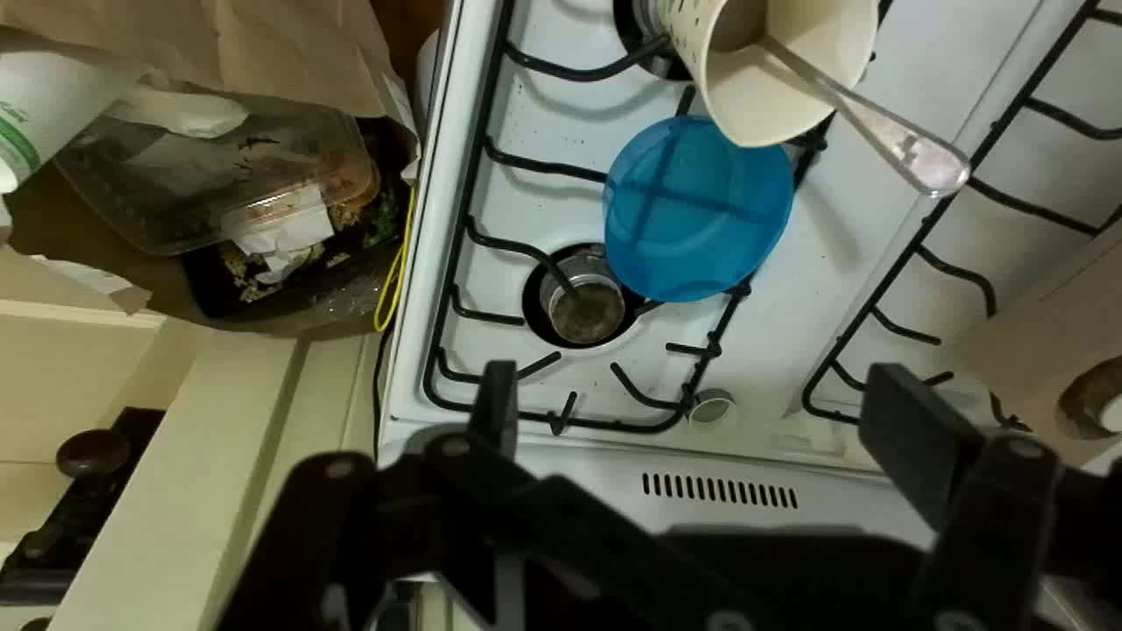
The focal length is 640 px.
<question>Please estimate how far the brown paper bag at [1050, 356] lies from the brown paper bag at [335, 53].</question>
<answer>54.9 centimeters</answer>
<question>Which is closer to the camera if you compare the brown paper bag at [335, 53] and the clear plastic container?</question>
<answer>the brown paper bag</answer>
